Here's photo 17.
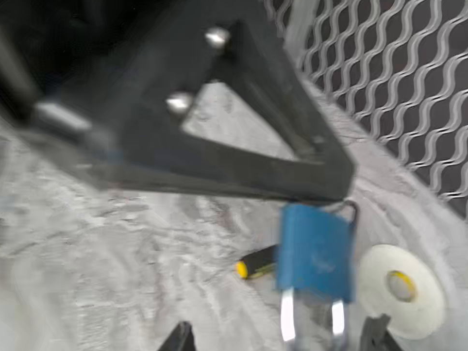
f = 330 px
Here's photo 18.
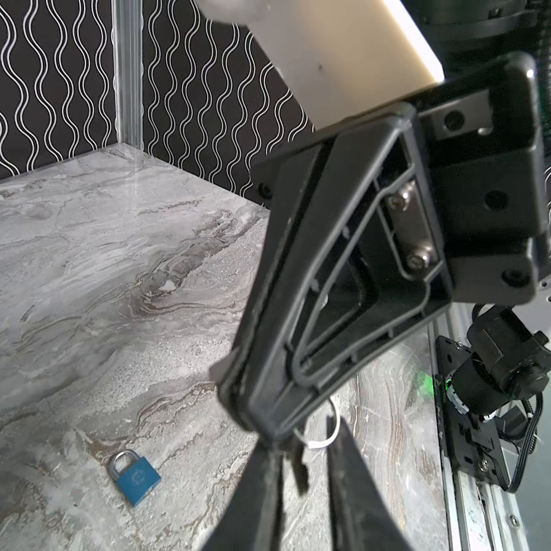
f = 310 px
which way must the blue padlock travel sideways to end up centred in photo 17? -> left
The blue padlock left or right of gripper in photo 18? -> left
